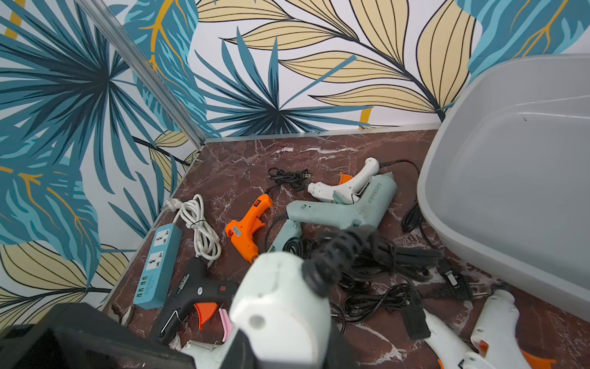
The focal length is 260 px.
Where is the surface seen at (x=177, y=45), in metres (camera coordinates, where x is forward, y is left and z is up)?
(0.596, 0.271, 0.296)

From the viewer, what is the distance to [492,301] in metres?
0.31

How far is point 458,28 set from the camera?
41.3 centimetres

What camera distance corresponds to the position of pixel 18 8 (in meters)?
0.47

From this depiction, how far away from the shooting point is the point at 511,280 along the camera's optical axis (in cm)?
30.2

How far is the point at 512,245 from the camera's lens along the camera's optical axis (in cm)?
34.6

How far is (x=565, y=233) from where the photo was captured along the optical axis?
13.23 inches

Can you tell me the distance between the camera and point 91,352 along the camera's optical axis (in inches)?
5.90

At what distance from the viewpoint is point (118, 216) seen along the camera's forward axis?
2.090ft

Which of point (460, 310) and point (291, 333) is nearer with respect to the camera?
point (291, 333)

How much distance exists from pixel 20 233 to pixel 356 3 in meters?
0.71

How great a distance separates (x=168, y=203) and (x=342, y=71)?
482 mm

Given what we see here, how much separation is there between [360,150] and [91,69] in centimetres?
61.7

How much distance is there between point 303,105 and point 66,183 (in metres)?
0.53

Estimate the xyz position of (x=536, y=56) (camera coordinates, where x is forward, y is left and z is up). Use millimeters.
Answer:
(402, -356, 176)

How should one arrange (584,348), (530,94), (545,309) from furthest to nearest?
(530,94) > (545,309) > (584,348)

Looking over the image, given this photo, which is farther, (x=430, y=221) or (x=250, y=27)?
(x=250, y=27)

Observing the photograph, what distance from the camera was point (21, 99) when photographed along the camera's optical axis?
18.63 inches

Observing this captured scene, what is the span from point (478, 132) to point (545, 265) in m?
0.22

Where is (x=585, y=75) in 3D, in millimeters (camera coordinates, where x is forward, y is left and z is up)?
(383, -405, 142)

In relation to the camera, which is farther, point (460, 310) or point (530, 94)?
point (530, 94)

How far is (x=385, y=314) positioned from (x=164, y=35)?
0.67 m

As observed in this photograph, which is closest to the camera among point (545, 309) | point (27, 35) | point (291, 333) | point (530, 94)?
point (291, 333)
